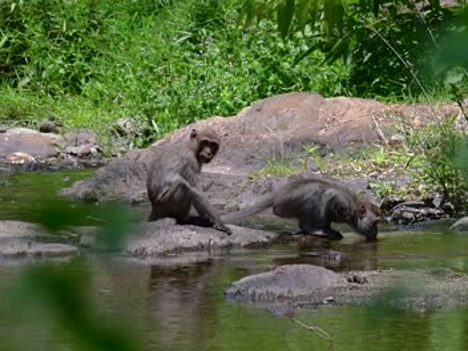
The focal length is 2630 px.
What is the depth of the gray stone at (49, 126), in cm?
3114.1
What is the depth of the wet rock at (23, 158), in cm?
2868.7
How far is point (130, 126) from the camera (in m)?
30.359
